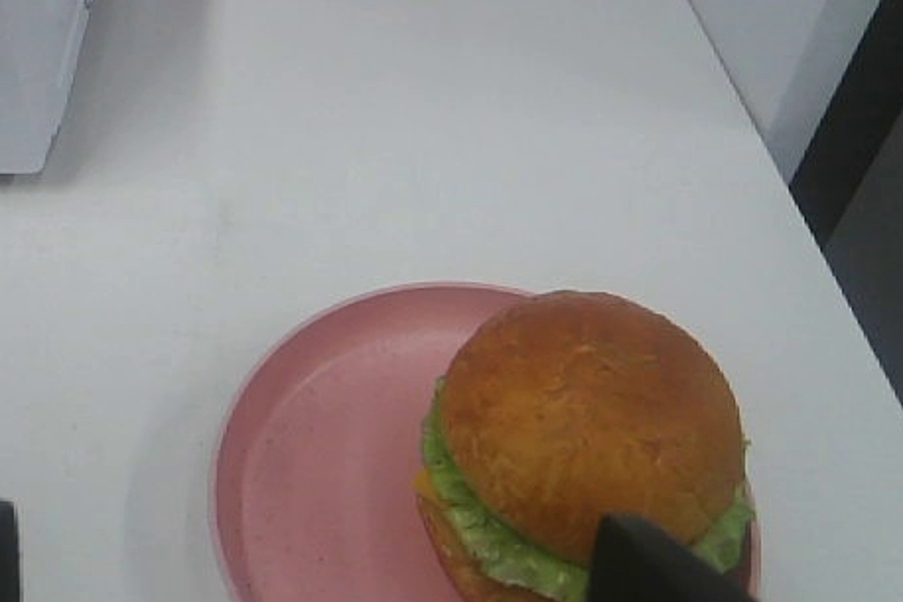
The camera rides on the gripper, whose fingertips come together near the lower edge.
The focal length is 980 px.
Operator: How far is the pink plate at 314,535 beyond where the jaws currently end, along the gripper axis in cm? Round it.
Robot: 23 cm in the pointing direction.
